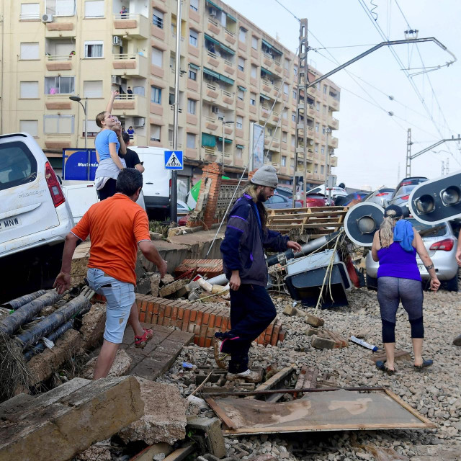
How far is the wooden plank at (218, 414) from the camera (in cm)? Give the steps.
Opposite edges: (205, 395), (234, 429)
True span ≈ 30.4 cm
Span in pixels = √((234 - 205)² + (429 - 395)²) = 45 px
Focal length ≈ 560 px
Depth = focal length × true span / span in pixels = 560 × 30.4 / 45 = 378.3 cm
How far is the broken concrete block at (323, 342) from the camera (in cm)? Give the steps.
Opposite edges: (311, 340), (335, 346)
True span ≈ 29.2 cm
Span in pixels = √((335 - 311)² + (346 - 340)²) = 25 px
Depth = focal length × true span / span in pixels = 560 × 29.2 / 25 = 654.1 cm
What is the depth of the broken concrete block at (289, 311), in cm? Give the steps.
Opposite edges: (282, 312), (297, 312)
True span ≈ 21.5 cm
Span in pixels = 297 - 282 = 15 px
Depth = focal length × true span / span in pixels = 560 × 21.5 / 15 = 802.7 cm
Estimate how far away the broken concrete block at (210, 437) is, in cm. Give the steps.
Opposite edges: (191, 416), (225, 455)
True span ≈ 31.2 cm
Span in pixels = √((225 - 191)² + (455 - 416)²) = 52 px
Depth = focal length × true span / span in pixels = 560 × 31.2 / 52 = 336.0 cm
